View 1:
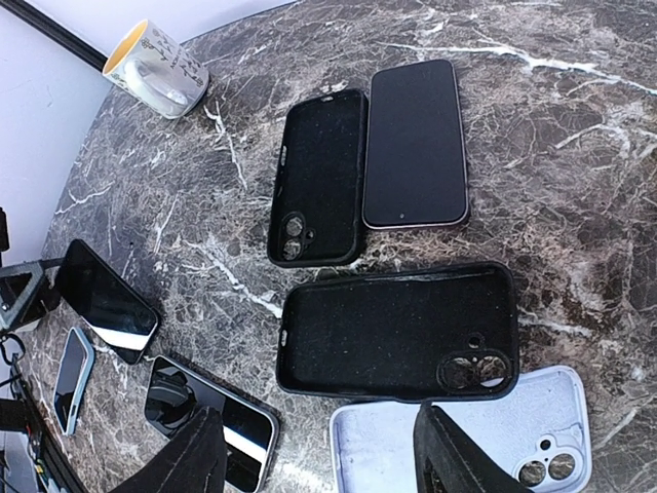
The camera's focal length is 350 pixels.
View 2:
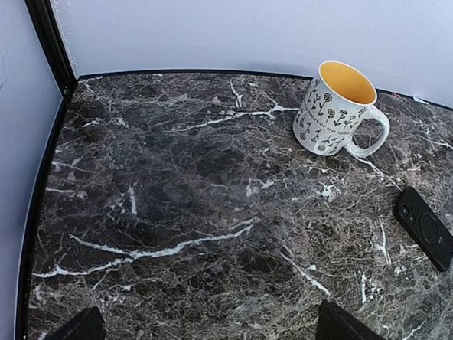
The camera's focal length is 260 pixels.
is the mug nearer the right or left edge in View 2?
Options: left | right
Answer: right
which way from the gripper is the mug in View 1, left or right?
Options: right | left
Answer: left
